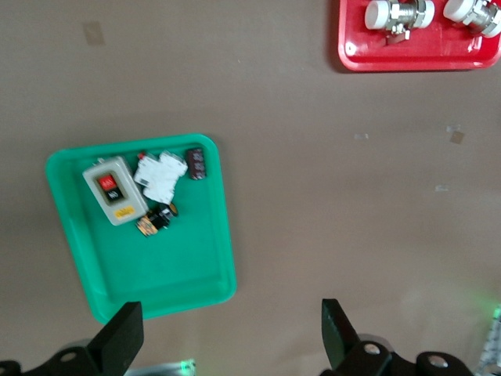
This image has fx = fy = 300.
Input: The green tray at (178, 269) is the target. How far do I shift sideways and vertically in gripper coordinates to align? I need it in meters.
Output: left 0.135, down 0.125
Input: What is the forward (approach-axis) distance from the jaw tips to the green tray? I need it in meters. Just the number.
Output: 0.410
